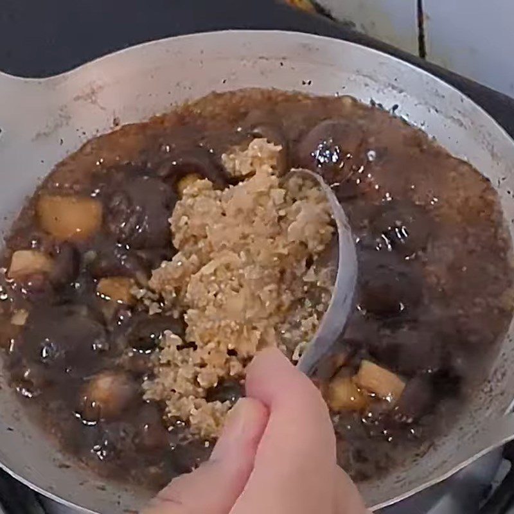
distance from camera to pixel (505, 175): 70 centimetres
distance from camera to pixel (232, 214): 67 centimetres
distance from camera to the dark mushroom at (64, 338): 65 centimetres
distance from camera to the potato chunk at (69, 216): 71 centimetres
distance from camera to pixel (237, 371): 64 centimetres
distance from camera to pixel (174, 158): 72 centimetres
